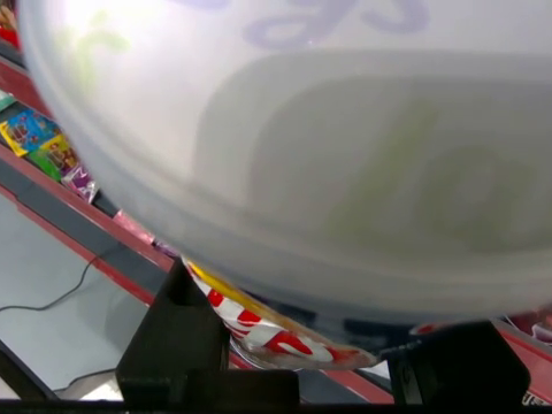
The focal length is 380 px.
greater camera distance (point 120,274, point 78,174) ... Point 120,274
point 70,189 z distance from camera ... 33 in
real distance point 46,331 to point 70,189 ... 24 in
distance point 120,274 to point 24,159 ... 17 in
measured depth of point 24,159 ... 35 in
